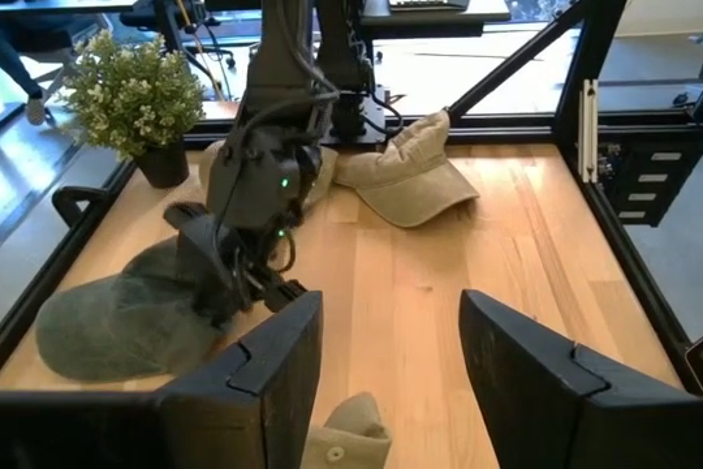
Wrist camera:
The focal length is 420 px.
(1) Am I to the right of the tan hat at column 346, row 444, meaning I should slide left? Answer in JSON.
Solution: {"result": true}
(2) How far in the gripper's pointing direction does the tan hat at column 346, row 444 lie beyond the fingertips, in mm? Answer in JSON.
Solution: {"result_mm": 68}
